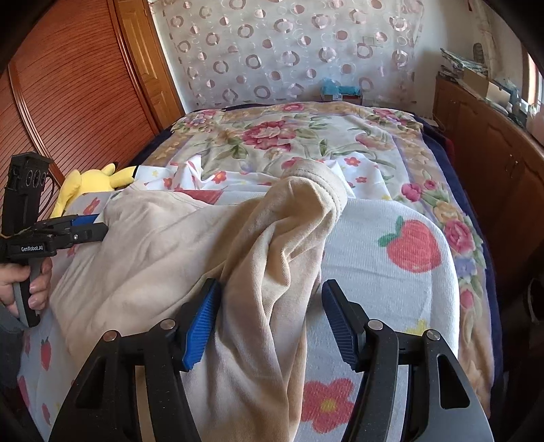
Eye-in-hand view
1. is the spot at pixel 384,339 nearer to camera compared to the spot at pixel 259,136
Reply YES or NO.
YES
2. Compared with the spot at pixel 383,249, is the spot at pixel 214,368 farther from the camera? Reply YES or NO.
NO
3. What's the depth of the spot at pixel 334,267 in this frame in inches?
5.5 inches
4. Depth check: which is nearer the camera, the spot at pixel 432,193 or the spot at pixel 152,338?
The spot at pixel 152,338
